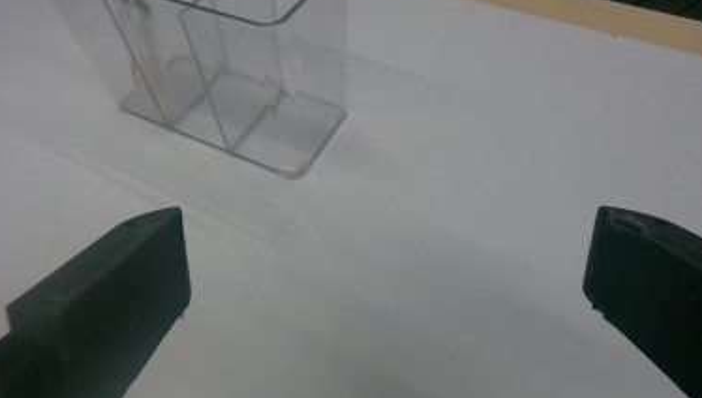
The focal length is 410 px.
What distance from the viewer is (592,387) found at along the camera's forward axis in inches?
6.07

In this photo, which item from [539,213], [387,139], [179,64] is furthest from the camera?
[387,139]

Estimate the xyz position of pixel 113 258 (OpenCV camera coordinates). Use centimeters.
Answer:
(-3.9, 1.0, 6.6)

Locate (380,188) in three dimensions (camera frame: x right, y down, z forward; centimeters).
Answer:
(1.5, -0.5, 20.6)

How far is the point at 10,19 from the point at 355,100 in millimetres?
271

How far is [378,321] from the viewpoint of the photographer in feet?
0.546

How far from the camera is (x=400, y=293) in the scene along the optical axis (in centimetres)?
17.4

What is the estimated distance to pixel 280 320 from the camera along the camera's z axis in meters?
0.166

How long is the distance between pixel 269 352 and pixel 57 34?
0.279m

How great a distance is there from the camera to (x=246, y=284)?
175mm

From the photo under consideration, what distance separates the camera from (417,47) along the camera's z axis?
0.894ft

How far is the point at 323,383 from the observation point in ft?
0.500

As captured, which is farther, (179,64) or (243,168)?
(243,168)

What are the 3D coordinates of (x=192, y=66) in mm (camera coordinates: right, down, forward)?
(-68, -57, 173)

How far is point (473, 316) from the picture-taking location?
169 mm

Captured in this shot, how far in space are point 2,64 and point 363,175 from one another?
0.254 metres

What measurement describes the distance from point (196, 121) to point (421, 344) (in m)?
0.154

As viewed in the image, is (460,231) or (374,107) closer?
(460,231)

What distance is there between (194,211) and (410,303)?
0.361ft

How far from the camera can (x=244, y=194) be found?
0.202 meters

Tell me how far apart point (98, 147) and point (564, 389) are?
0.249 metres

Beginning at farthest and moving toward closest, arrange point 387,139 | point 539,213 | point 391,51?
1. point 391,51
2. point 387,139
3. point 539,213
